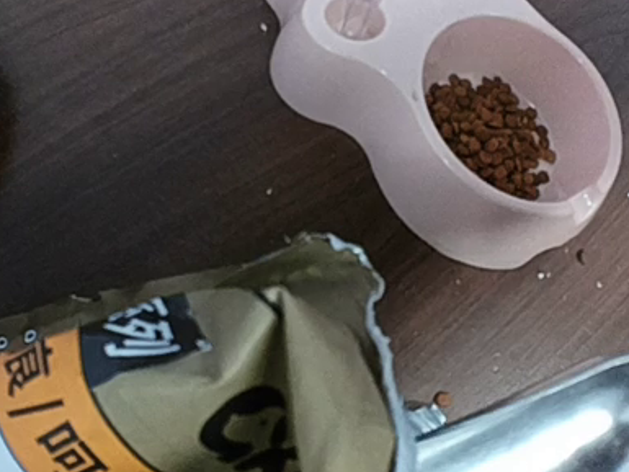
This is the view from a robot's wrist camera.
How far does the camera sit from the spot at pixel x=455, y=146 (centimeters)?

Approx. 30.9 centimeters.

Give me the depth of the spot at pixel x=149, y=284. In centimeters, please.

Approx. 27.6 centimeters.

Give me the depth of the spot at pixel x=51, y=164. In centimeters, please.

Approx. 28.7 centimeters.

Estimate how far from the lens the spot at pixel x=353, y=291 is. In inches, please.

Approx. 4.9 inches.

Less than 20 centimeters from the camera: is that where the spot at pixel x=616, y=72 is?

No.

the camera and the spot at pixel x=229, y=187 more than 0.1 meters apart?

Yes.

